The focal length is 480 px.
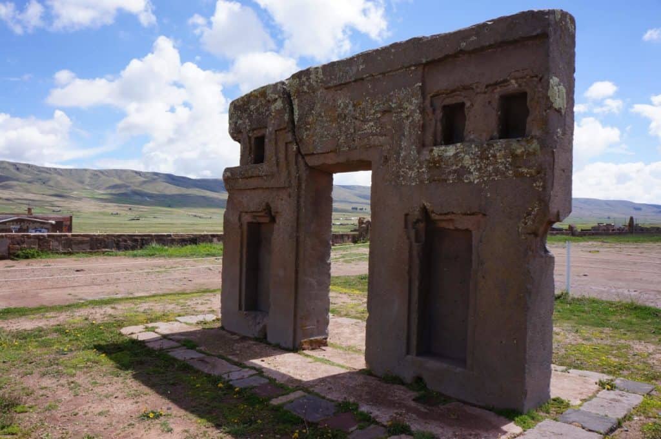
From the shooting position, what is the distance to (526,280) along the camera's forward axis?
4.98 meters

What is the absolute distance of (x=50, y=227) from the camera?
74.2 ft

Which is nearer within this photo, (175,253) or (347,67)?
(347,67)

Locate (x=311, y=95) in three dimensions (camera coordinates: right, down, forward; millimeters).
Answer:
(-298, -1937, 7453)

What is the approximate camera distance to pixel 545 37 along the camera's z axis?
4.88 m

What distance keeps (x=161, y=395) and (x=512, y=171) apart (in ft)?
15.6

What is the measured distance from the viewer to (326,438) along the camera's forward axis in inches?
178

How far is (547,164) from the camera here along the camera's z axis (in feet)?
15.9

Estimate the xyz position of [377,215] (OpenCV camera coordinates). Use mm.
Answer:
(629, -52, 6406)

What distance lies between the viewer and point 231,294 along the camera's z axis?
8.74 metres

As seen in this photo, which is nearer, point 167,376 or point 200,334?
point 167,376

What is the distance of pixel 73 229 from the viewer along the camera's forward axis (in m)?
48.7

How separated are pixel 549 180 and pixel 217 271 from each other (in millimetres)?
13121

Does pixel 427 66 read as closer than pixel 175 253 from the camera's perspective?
Yes

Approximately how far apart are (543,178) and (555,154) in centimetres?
29

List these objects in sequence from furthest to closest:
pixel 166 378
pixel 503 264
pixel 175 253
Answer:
pixel 175 253, pixel 166 378, pixel 503 264

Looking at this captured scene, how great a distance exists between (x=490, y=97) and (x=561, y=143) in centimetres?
92

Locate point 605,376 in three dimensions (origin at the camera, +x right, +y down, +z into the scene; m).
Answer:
(3.61, 2.07, 6.26)

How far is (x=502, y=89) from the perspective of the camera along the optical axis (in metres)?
5.29

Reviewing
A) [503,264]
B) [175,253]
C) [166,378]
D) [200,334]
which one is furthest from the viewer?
[175,253]

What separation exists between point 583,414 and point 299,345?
4.05 meters

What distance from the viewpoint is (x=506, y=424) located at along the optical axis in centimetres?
475

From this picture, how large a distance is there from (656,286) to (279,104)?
11.6 m
